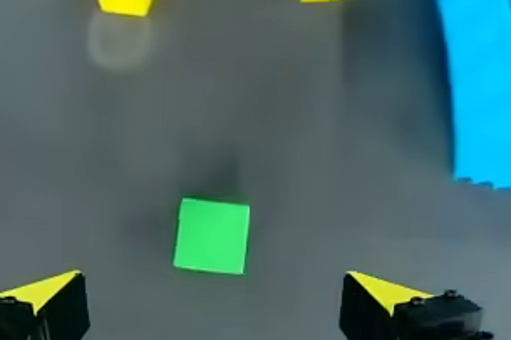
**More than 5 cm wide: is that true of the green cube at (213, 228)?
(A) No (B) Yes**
(A) No

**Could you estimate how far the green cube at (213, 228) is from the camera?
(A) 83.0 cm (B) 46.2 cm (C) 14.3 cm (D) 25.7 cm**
(C) 14.3 cm

